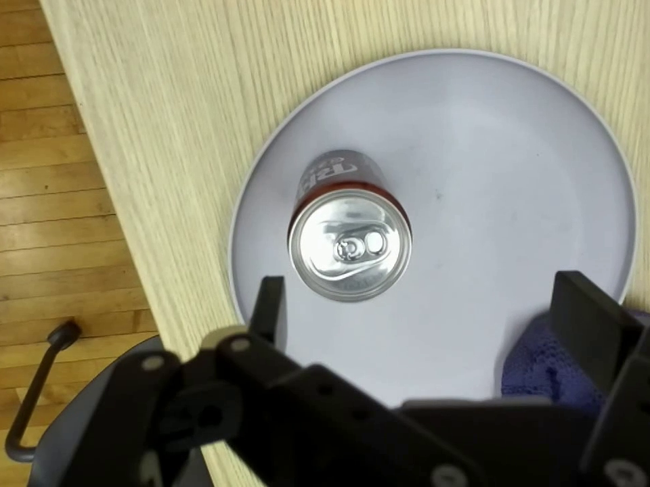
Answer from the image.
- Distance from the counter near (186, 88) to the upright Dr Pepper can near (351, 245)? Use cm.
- 15.3 cm
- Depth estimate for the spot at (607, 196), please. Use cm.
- 31.5 cm
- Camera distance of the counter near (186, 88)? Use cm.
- 29.5 cm
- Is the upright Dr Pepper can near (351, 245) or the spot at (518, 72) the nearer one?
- The upright Dr Pepper can near (351, 245)
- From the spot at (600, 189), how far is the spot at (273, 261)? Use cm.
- 21.6 cm
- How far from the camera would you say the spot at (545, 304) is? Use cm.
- 34.9 cm
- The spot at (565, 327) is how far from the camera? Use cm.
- 15.2 cm
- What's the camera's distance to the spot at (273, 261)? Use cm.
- 32.9 cm
